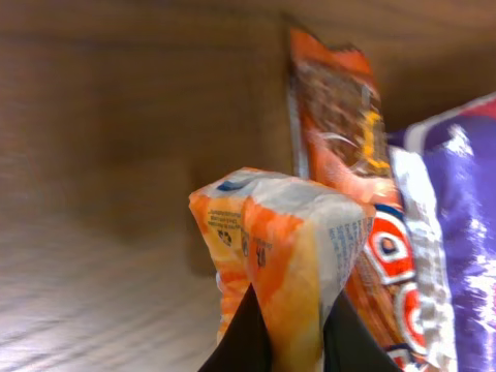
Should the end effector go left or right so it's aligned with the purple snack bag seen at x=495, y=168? right
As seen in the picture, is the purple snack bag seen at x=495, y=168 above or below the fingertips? above
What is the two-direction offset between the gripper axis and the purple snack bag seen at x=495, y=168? 85mm right and 20mm up
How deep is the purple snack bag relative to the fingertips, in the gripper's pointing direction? about 56mm
